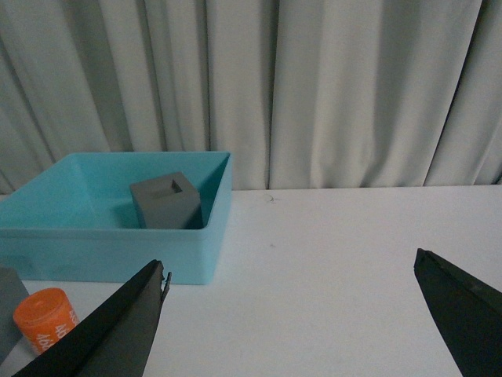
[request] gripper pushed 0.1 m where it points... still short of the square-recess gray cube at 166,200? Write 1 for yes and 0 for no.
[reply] 1
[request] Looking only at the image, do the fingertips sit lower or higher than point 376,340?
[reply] higher
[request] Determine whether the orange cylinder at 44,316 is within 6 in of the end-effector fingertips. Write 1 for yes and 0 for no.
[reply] 0
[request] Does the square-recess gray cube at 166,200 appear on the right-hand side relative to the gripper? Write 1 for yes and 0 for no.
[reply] 0
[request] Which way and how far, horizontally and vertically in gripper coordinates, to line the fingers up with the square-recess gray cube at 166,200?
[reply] left by 0.138 m, down by 0.180 m
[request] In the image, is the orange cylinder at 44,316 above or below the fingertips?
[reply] below
